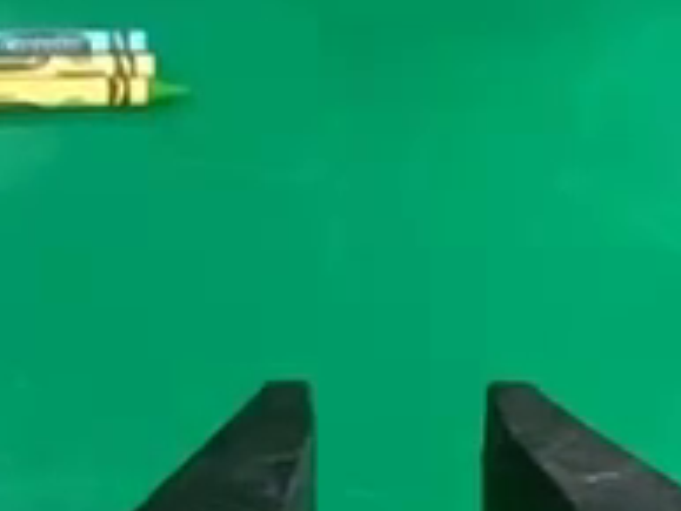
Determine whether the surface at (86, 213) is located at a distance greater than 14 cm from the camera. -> Yes.
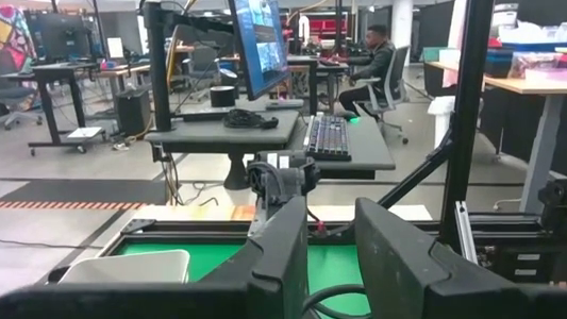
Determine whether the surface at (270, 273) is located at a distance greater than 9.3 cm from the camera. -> No.
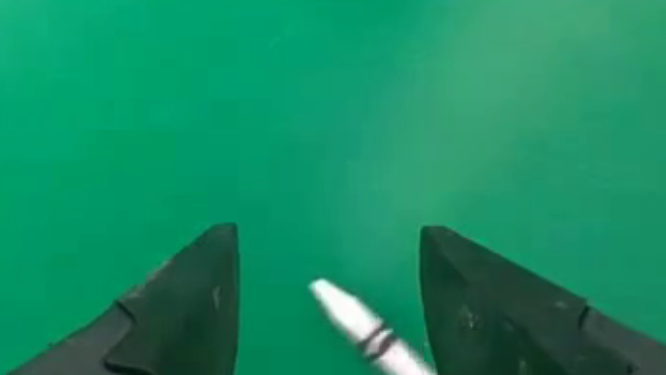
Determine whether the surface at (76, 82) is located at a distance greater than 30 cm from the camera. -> No.
